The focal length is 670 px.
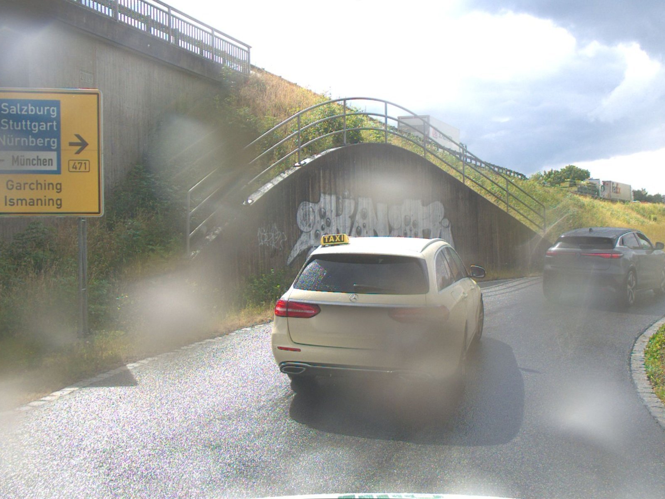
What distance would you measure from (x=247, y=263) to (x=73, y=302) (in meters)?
3.85

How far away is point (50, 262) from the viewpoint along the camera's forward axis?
13132mm

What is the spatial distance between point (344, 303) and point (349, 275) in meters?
0.24

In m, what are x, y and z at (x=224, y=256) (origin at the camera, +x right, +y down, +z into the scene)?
(-2.23, 0.13, 13.94)

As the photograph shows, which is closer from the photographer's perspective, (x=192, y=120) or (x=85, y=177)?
(x=85, y=177)

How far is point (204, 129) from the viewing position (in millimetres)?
19427

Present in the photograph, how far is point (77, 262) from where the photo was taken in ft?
43.6

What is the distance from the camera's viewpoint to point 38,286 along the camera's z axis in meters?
12.3

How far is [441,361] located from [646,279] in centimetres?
1018

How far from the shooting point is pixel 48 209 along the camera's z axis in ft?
32.7

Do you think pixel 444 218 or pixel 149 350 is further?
pixel 444 218

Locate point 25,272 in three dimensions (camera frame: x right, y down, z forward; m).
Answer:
(-5.82, 0.43, 12.98)

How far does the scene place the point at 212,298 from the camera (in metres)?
12.9

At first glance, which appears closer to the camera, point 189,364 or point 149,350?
point 189,364

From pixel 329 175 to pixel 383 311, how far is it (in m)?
11.6

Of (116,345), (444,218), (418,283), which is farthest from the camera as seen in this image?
(444,218)

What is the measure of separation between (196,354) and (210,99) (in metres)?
13.9

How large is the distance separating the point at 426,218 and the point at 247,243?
7.35 metres

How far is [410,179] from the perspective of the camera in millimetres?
19660

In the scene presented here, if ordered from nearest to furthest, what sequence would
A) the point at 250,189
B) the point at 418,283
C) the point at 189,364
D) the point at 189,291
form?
the point at 418,283
the point at 189,364
the point at 189,291
the point at 250,189

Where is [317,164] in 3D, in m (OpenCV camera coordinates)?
(-0.38, -2.01, 16.80)

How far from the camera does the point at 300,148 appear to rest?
650 inches

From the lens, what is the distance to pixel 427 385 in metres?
5.67
